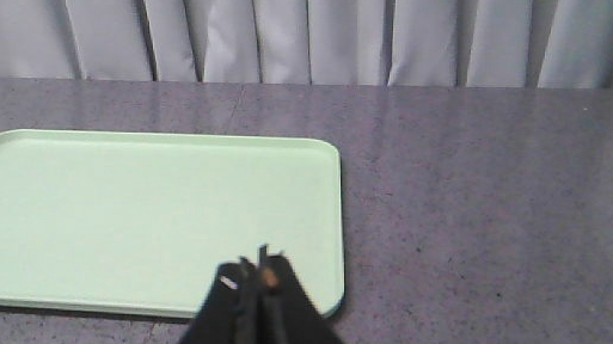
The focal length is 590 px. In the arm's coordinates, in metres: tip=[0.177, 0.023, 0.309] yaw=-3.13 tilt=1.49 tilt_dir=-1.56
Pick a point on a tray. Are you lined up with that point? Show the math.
Tray: pixel (112, 222)
Going straight down, the gripper lands: below the image
Error right in the image: about -0.126 m
Error up in the image: about 0.325 m
Image right, in the arm's axes = (cos(yaw), sin(yaw)) = (cos(-3.13), sin(-3.13)) = (-1.000, -0.012)
Image up, in the arm's axes = (-sin(yaw), cos(yaw)) = (0.012, -1.000)
Move = error right * image right + error up * image up = -0.126 * (-1.000, -0.012) + 0.325 * (0.012, -1.000) = (0.130, -0.323) m
Goal = tip + move = (0.177, 0.023) + (0.130, -0.323) = (0.307, -0.300) m
Distance to move = sqrt(0.130^2 + (-0.323)^2) = 0.348 m
Lined up (within 0.02 m)? 0.348 >= 0.02, so no
